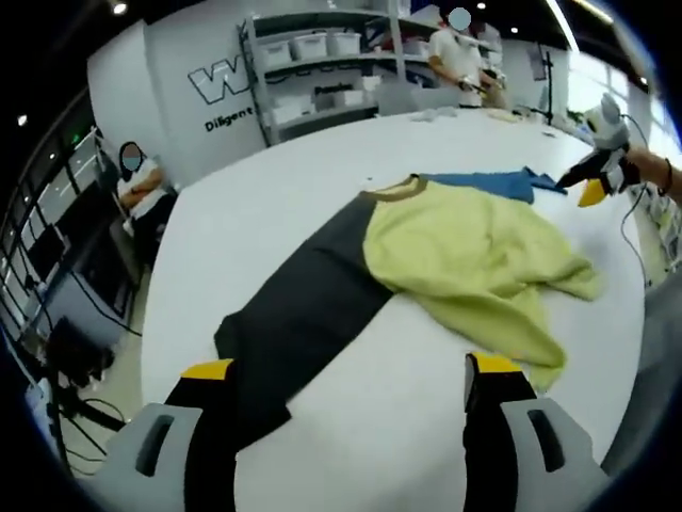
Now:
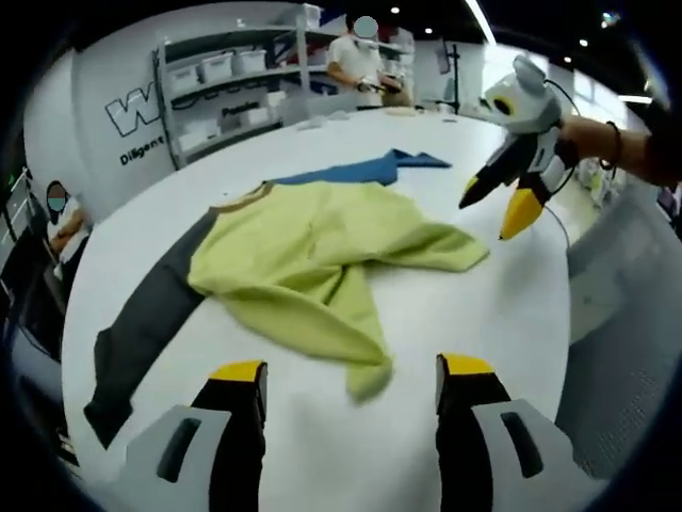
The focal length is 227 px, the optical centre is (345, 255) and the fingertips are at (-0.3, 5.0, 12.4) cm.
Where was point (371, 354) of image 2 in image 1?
[554, 359]
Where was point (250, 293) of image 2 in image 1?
[467, 301]
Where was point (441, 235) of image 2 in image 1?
[583, 267]
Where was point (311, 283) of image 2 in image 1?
[508, 295]
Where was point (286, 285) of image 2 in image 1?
[499, 295]
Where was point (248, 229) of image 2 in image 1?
[420, 227]
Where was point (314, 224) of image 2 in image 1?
[493, 236]
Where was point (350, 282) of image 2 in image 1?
[532, 298]
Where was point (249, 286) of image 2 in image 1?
[473, 293]
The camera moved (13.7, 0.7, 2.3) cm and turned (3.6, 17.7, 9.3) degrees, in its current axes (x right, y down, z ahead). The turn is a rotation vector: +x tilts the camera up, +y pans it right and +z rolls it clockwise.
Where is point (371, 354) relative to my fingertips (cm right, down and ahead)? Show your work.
Same point in image 1: (554, 359)
Lens distortion: too large to triangulate
Estimated depth ≈ 14.7 cm
Right of the camera ≈ 1.8 cm
Down from the camera ≈ 6.9 cm
Offset = (right, down, depth) - fingertips = (1.8, 6.9, 14.7) - (-0.3, 5.0, 12.4) = (2.1, 1.9, 2.3) cm
Would closing now pinch that exact spot? no
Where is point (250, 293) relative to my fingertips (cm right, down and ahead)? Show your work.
Same point in image 1: (467, 301)
Lens distortion: too large to triangulate
Estimated depth ≈ 18.0 cm
Right of the camera ≈ -8.1 cm
Down from the camera ≈ 3.3 cm
Offset = (right, down, depth) - fingertips = (-8.1, 3.3, 18.0) - (-0.3, 5.0, 12.4) = (-7.8, -1.7, 5.6) cm
Would closing now pinch that exact spot? no
